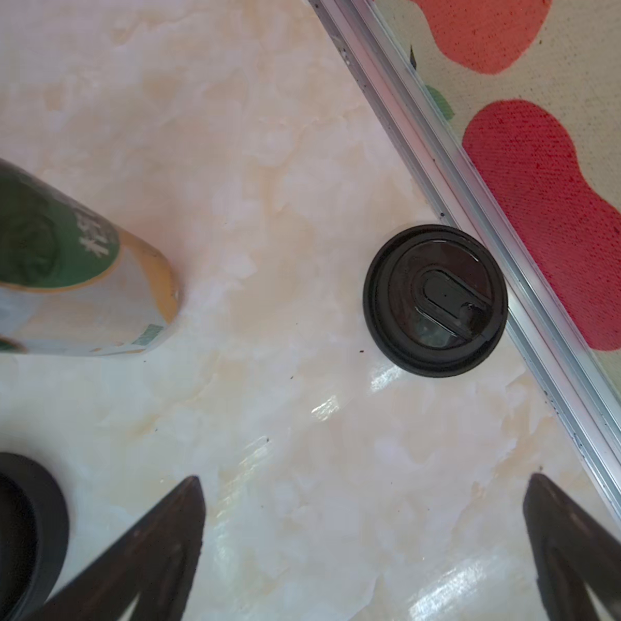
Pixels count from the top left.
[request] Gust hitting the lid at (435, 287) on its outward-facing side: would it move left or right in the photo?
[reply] Left
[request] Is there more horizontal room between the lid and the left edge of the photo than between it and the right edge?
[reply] Yes
